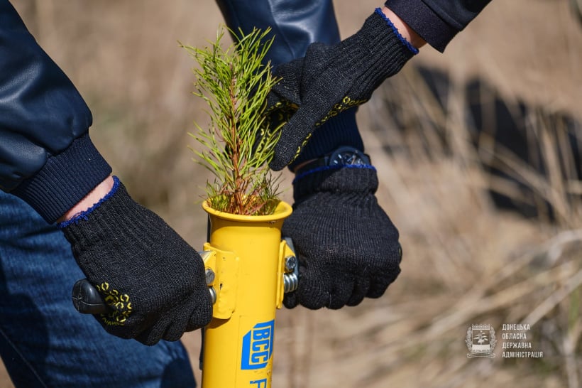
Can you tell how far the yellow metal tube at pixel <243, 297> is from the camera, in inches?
Approximately 43.4 inches.
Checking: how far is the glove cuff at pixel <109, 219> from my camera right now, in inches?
Close to 41.8 inches.
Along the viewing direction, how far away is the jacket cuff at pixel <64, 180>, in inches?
That's 40.9 inches.
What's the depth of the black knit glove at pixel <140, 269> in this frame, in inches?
The depth is 41.9 inches.
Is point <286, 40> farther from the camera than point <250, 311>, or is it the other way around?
Point <286, 40> lies farther out.
